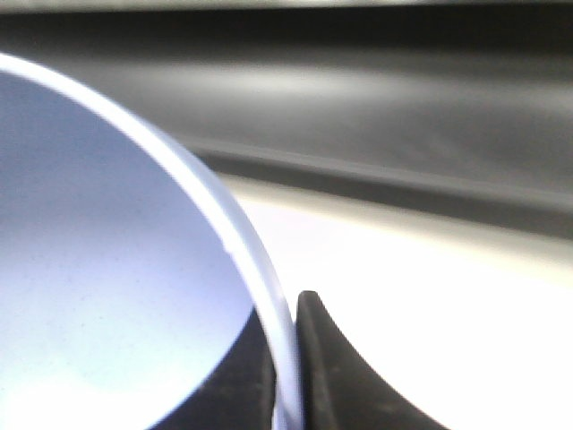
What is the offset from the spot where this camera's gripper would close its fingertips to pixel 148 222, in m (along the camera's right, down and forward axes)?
(-0.051, -0.026, 0.038)

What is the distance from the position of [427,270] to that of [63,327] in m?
0.263

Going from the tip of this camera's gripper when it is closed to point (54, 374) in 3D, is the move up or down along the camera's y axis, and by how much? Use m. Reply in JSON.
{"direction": "down", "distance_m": 0.032}

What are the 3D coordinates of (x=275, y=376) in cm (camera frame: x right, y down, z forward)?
(-0.3, 3.1, 7.9)

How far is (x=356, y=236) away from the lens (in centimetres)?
36.5

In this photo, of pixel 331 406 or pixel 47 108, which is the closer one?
pixel 331 406

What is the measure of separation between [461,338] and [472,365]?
0.022 m

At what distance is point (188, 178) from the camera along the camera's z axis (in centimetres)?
10.2

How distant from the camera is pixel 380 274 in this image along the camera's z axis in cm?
36.0

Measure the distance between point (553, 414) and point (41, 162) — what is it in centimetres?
36.5

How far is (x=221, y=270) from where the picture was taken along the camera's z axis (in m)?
0.151

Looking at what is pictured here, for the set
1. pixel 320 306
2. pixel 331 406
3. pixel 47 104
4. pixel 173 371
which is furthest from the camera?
pixel 173 371

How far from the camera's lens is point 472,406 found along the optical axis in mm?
344

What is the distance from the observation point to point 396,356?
0.363 meters

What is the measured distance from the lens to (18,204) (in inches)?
6.18

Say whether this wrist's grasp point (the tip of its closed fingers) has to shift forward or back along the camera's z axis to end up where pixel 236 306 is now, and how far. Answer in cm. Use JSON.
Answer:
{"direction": "forward", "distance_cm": 3.4}

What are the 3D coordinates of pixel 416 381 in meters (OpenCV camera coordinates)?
(0.103, 0.143, 0.359)

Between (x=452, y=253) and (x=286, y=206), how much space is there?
0.143 meters

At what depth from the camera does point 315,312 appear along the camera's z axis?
0.100 m

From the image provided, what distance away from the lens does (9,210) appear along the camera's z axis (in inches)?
6.18

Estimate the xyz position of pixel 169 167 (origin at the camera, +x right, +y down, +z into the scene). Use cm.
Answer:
(-2.8, -0.9, 10.3)

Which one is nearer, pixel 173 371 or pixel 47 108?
pixel 47 108

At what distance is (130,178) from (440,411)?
0.321 metres

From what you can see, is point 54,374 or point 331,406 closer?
point 331,406

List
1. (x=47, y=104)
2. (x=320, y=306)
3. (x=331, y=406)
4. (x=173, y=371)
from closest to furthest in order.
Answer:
(x=331, y=406) → (x=320, y=306) → (x=47, y=104) → (x=173, y=371)

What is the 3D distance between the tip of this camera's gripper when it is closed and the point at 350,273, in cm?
25.9

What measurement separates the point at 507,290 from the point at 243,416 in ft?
1.015
